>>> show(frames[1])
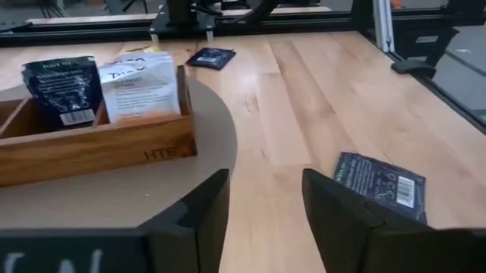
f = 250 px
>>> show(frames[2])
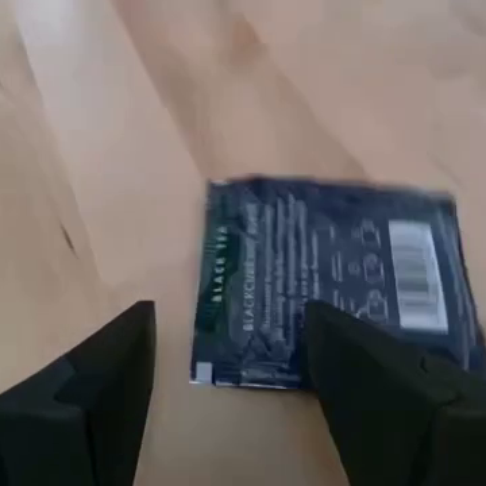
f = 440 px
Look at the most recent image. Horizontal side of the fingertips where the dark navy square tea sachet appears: right
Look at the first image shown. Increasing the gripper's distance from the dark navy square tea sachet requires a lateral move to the left.
